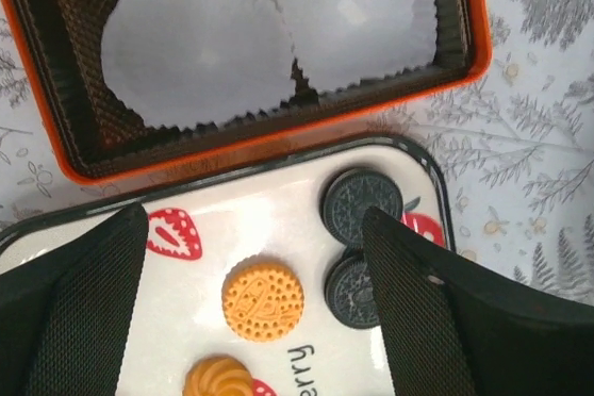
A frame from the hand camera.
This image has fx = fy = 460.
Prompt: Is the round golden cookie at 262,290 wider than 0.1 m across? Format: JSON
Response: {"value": false}

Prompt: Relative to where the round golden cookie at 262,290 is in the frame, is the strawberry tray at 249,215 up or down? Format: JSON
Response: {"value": "up"}

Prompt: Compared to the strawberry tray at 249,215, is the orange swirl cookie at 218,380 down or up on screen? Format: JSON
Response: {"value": "down"}

